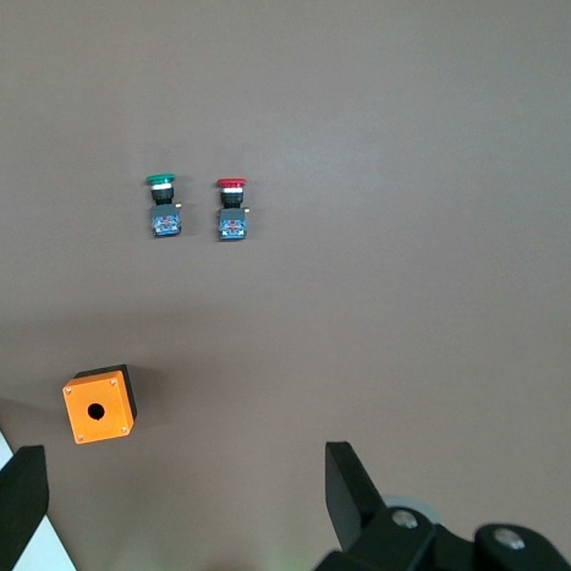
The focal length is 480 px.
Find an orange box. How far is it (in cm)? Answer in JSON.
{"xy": [99, 396], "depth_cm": 60.5}
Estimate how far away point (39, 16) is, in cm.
60.9
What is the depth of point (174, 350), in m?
0.66
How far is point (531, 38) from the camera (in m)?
0.60
